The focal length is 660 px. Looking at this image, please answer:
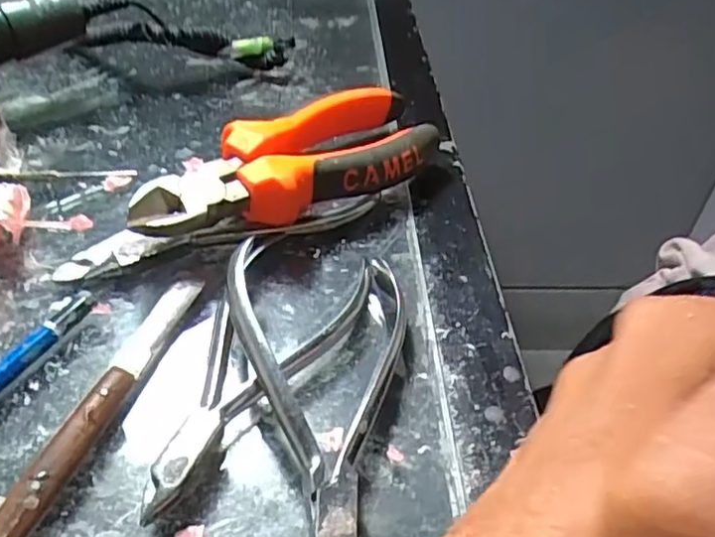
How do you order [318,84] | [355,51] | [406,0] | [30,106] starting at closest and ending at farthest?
[30,106], [318,84], [355,51], [406,0]

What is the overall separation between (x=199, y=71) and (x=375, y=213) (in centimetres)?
16.3

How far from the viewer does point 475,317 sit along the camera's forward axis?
254 millimetres

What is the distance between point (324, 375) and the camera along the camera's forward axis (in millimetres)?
223

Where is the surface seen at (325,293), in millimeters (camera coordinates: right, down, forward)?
(-12, 10, 253)

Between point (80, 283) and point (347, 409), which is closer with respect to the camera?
point (347, 409)

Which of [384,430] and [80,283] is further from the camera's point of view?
[80,283]

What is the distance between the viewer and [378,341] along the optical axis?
0.782 ft

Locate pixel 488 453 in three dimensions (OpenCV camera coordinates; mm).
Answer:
(41, 58, 211)

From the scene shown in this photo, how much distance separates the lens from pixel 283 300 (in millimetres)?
249

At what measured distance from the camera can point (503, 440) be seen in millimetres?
215

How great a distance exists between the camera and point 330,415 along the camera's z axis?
0.215m

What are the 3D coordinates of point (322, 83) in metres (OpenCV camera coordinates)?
(-0.020, -0.106, 0.374)

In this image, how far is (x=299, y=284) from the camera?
10.12 inches

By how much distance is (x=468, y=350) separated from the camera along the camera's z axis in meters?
0.241

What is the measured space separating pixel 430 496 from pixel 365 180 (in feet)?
0.440

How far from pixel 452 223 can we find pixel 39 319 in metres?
0.172

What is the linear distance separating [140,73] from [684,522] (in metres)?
0.369

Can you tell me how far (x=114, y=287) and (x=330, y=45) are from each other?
0.805ft

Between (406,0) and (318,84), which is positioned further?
(406,0)

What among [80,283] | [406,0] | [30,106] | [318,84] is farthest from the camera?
[406,0]

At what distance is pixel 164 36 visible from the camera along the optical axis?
0.349 m

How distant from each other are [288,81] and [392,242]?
147mm
